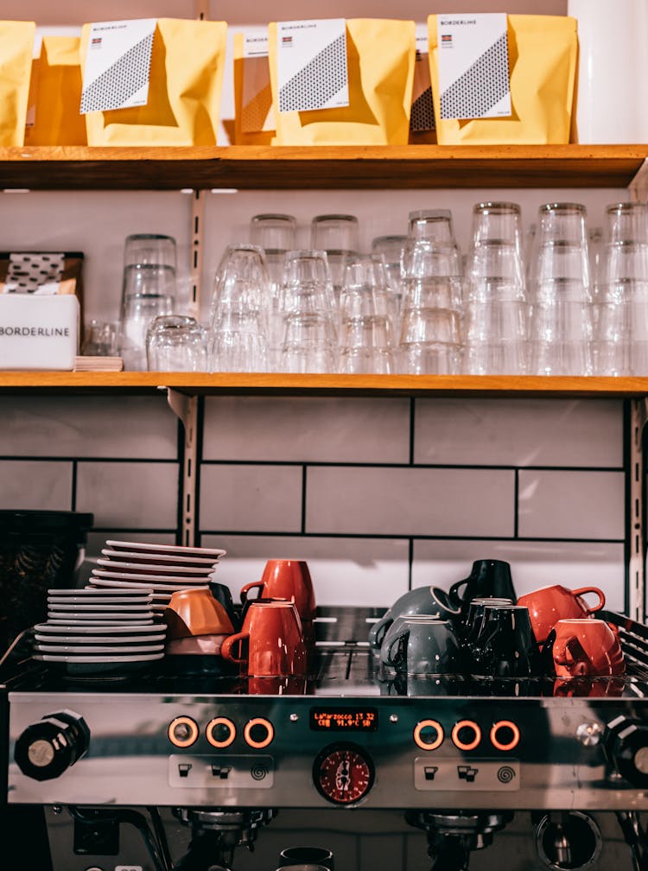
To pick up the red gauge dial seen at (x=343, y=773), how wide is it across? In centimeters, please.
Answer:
About 6.3 centimeters.
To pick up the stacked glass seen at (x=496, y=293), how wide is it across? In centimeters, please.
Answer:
About 7.3 centimeters.
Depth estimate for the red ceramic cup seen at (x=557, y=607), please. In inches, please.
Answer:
About 63.6 inches.
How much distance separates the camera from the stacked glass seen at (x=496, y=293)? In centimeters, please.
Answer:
About 168.5 centimeters.
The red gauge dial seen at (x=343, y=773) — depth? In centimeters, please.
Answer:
About 140.0 centimeters.
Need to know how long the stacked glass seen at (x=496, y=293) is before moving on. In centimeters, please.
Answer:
About 21.0 centimeters.
